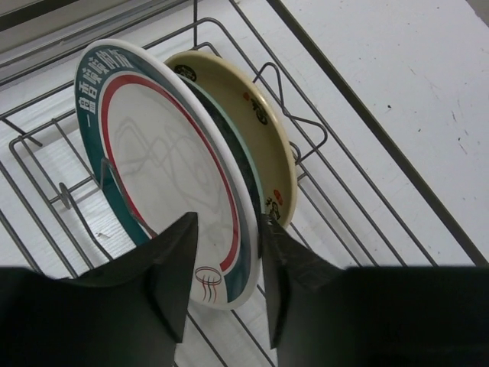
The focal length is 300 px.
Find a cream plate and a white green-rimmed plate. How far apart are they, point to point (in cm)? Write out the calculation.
Cream plate: pixel (230, 87), depth ≈ 18.4 cm
White green-rimmed plate: pixel (143, 121), depth ≈ 18.2 cm
Offset across the image ≈ 5.7 cm
Depth offset = 18.4 - 18.2 = 0.2 cm
Straight-line distance = sqrt(offset across the image^2 + depth offset^2) = sqrt(5.7^2 + 0.2^2) = 5.7 cm
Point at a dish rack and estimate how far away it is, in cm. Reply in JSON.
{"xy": [65, 199], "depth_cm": 27.2}
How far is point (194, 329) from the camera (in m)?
0.27
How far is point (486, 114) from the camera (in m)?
0.40
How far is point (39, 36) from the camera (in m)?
0.30
